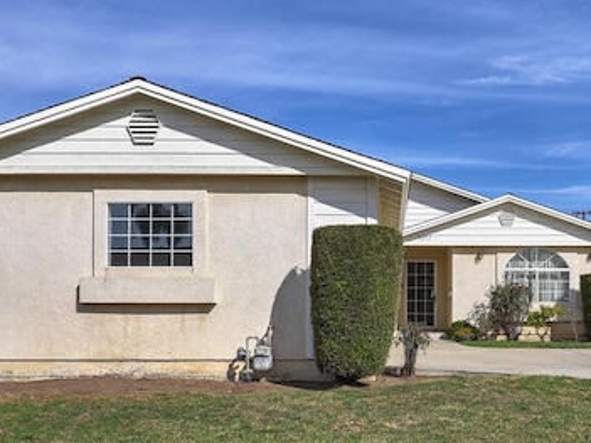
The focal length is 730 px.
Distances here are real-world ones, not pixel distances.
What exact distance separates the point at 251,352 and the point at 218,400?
5.58 feet

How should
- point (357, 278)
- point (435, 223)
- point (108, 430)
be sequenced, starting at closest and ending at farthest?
1. point (108, 430)
2. point (357, 278)
3. point (435, 223)

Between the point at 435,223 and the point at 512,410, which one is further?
the point at 435,223

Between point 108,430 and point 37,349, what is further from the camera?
point 37,349

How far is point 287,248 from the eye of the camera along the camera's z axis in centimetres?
1124

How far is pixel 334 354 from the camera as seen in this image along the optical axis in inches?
396

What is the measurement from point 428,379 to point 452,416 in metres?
2.90

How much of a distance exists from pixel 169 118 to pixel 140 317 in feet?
10.0

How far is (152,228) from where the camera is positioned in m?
11.6

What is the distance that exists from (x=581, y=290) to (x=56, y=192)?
1508cm

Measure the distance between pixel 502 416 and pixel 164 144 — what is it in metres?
6.44

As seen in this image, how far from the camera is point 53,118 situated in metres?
11.3

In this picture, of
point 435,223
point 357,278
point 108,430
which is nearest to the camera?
point 108,430

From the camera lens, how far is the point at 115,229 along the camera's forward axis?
11.6 metres

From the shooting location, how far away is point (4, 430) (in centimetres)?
798

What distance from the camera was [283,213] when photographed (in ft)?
37.1

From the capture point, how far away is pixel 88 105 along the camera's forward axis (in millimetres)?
11304

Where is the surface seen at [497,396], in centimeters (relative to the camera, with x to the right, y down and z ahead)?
(267, 232, 938)

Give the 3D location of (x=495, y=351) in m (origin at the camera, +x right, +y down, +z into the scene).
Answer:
(4.74, 3.07, 16.84)

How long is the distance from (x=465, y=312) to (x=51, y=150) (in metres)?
13.3

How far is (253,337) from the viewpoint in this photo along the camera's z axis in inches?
440

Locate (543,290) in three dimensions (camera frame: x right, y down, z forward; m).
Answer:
(7.31, 2.04, 20.96)

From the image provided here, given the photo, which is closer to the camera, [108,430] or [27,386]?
[108,430]
